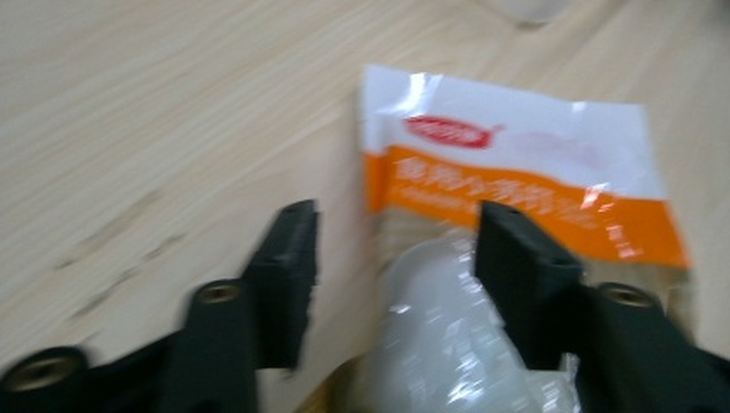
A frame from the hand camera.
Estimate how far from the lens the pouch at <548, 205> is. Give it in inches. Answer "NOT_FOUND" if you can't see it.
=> 7.5
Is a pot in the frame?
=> No.
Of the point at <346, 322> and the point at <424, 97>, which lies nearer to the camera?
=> point at <346, 322>
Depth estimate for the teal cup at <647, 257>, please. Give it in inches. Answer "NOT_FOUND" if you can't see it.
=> NOT_FOUND
